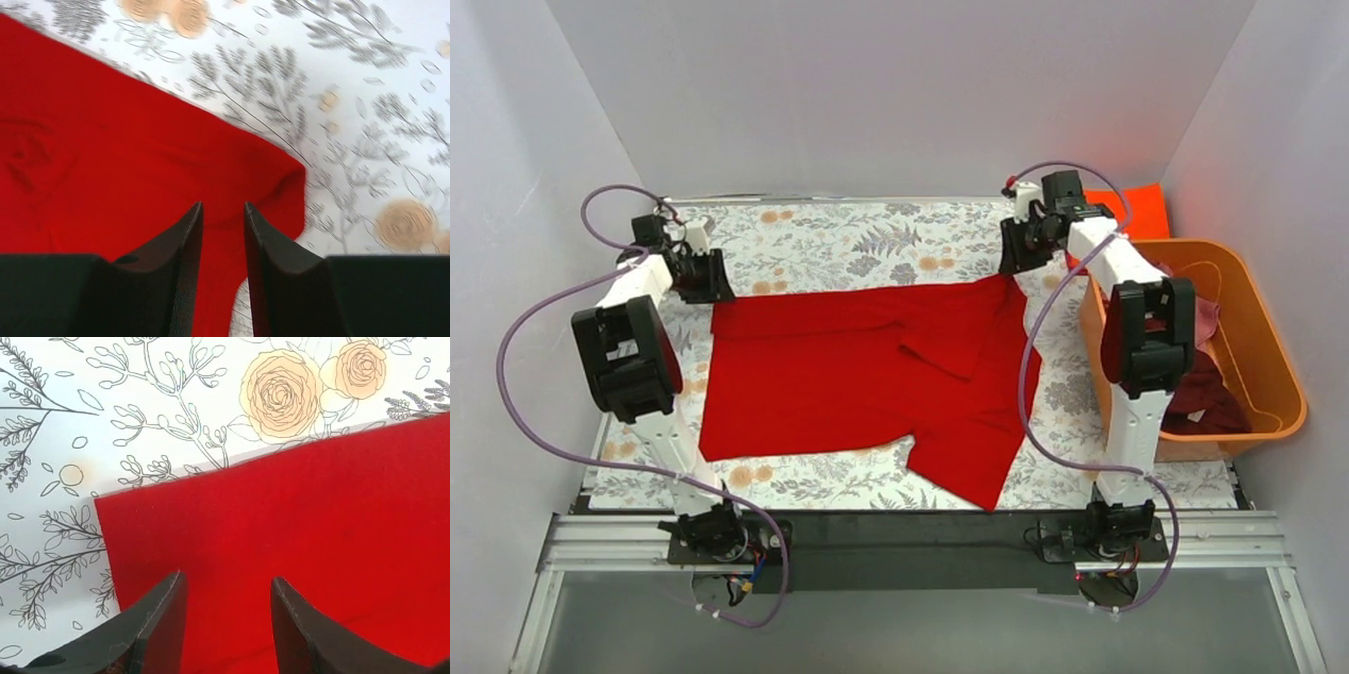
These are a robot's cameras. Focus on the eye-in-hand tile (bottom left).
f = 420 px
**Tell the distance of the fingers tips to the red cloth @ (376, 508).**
10.0 centimeters

